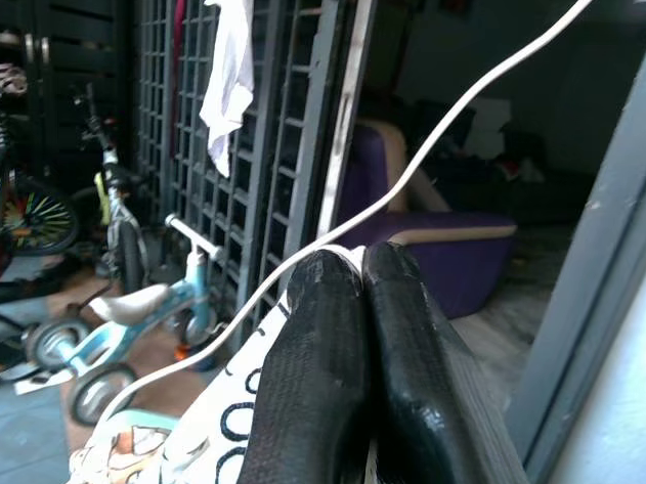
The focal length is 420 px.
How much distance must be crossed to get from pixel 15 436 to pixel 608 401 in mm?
1235

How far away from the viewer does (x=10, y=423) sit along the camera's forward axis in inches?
40.54

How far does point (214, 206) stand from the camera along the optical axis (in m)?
1.412

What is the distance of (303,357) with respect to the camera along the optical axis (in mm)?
60

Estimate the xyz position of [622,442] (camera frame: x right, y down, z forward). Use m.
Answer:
(0.410, 0.274, 0.571)

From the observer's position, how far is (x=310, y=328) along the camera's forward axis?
6.4 centimetres

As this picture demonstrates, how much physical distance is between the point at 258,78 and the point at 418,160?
3.091ft

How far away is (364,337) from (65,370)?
55.31 inches

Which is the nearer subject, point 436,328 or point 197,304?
point 436,328

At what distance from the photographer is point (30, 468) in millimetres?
939

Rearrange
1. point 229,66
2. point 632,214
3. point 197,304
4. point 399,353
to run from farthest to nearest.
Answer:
point 197,304 > point 229,66 > point 632,214 > point 399,353

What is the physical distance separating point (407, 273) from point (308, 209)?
1039 mm

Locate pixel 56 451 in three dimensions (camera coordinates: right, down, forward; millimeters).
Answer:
(-626, 494, 979)

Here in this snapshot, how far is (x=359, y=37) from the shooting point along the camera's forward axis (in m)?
1.045

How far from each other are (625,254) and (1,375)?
1.437m

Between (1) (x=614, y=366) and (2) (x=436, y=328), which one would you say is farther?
(1) (x=614, y=366)

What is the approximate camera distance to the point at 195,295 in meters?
1.286

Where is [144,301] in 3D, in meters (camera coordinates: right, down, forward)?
(-0.503, 0.168, 1.173)

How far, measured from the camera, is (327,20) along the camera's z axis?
0.970m

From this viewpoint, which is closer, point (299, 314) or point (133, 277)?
point (299, 314)

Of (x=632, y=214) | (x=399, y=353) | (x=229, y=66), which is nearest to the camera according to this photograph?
(x=399, y=353)

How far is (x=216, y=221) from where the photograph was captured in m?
1.415

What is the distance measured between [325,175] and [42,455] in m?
0.963
